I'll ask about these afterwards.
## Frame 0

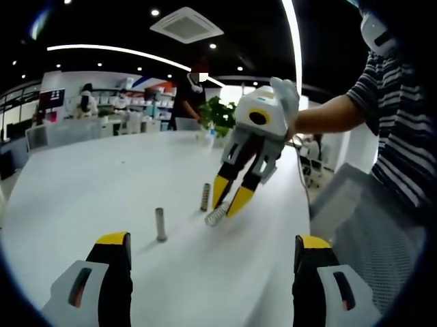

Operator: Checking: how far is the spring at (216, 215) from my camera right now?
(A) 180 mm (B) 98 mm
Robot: (A) 180 mm
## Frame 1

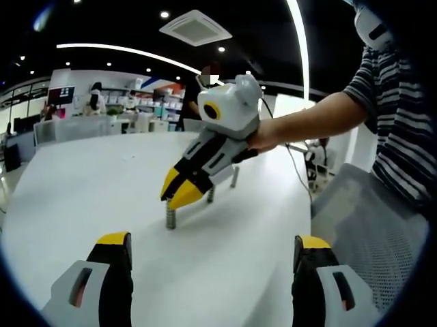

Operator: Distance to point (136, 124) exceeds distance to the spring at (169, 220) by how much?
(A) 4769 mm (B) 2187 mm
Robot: (B) 2187 mm
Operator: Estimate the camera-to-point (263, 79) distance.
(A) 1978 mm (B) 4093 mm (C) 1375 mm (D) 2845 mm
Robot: (B) 4093 mm
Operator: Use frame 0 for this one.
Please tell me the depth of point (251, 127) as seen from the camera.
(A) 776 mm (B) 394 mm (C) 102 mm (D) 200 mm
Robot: (D) 200 mm
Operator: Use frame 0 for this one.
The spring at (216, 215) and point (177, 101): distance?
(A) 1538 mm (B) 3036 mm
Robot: (A) 1538 mm
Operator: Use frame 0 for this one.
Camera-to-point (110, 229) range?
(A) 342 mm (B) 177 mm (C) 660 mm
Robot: (B) 177 mm
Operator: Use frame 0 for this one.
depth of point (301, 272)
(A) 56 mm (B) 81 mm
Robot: (A) 56 mm
